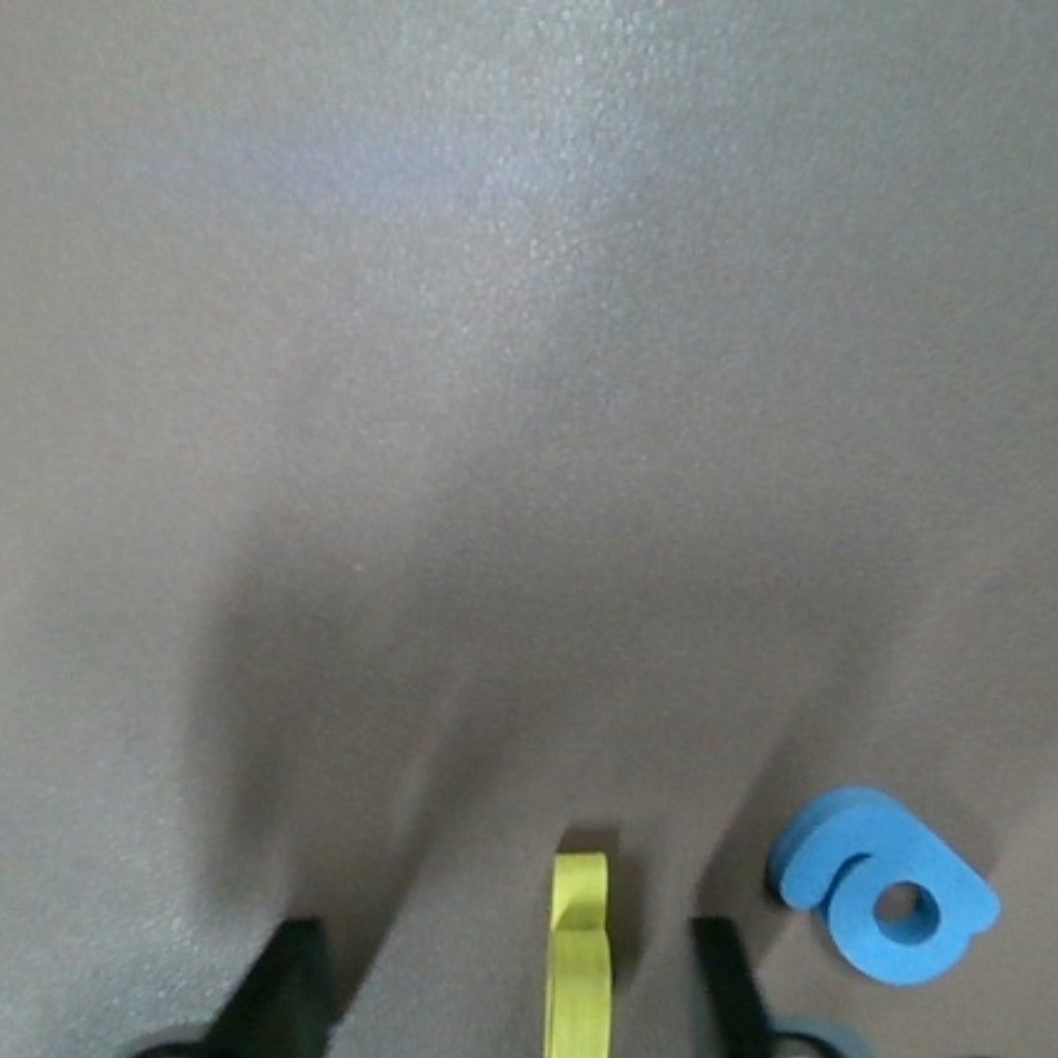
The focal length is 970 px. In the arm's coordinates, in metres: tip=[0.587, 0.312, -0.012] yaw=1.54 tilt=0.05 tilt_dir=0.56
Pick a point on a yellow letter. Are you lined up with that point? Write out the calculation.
Yellow letter: pixel (581, 989)
Spot straight below the gripper: (506, 956)
Offset right in the picture ≈ 0.012 m
Offset up in the picture ≈ 0.010 m (as if seen from straight overhead; perspective puts the point's pixel below the landing spot)
Picture right, in the arm's axes = (cos(yaw), sin(yaw)) = (cos(1.54), sin(1.54)) = (0.031, 1.000)
Picture up, in the arm's axes = (-sin(yaw), cos(yaw)) = (-1.000, 0.031)
Move = offset right · picture right + offset up · picture up = 0.012 · (0.031, 1.000) + 0.010 · (-1.000, 0.031) = (-0.010, 0.012) m
New position = tip + move = (0.587, 0.312) + (-0.010, 0.012) = (0.577, 0.324) m
Length of the move = √((-0.010)² + 0.012²) = 0.016 m
Lined up (within 0.02 m)? 0.016 < 0.02, so yes
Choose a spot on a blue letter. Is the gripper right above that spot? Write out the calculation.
Blue letter: pixel (881, 894)
Spot straight below the gripper: (506, 956)
Offset right in the picture ≈ 0.062 m
Offset up in the picture ≈ 0.013 m
Picture right, in the arm's axes = (cos(yaw), sin(yaw)) = (cos(1.54), sin(1.54)) = (0.031, 1.000)
Picture up, in the arm's axes = (-sin(yaw), cos(yaw)) = (-1.000, 0.031)
Move = offset right · picture right + offset up · picture up = 0.062 · (0.031, 1.000) + 0.013 · (-1.000, 0.031) = (-0.011, 0.062) m
New position = tip + move = (0.587, 0.312) + (-0.011, 0.062) = (0.576, 0.374) m
Length of the move = √((-0.011)² + 0.062²) = 0.063 m
Lined up (within 0.02 m)? 0.063 ≥ 0.02, so no
